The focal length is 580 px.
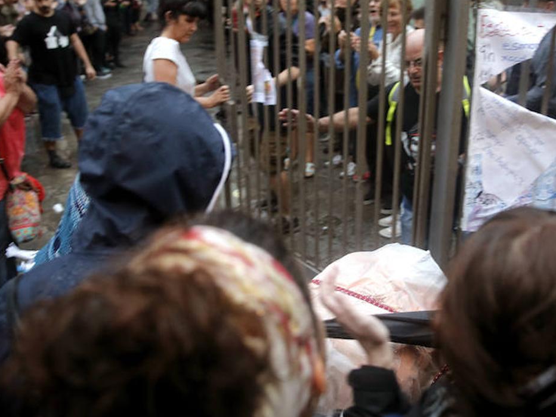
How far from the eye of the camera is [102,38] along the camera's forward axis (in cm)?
1119

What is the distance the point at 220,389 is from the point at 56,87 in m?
6.19

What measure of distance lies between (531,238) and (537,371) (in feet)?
0.69

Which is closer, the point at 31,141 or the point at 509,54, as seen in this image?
the point at 509,54

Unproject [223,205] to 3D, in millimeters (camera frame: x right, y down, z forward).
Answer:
(-372, -22, 4085)

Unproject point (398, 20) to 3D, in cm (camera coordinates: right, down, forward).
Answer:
(84, -130, 396)

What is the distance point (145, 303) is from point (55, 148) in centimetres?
624

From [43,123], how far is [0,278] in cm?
323

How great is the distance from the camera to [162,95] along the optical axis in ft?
4.59

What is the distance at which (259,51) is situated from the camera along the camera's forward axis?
3.15 meters

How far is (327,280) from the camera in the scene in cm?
145

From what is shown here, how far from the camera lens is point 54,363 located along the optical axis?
0.76 meters

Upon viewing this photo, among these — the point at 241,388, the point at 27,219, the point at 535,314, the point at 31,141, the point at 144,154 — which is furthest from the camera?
the point at 31,141

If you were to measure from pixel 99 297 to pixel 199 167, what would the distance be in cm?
64

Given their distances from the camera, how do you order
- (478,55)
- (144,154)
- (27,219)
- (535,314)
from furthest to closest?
(27,219) > (478,55) > (144,154) > (535,314)

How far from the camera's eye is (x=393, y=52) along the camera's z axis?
352 centimetres

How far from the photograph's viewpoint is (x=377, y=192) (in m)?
2.75

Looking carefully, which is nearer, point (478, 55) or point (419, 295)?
point (419, 295)

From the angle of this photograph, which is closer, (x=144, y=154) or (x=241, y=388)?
(x=241, y=388)

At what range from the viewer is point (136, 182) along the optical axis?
134 cm

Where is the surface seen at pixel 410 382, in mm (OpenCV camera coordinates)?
(377, 494, 1651)

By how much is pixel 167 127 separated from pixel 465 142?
1458 mm

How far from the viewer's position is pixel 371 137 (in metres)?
4.34
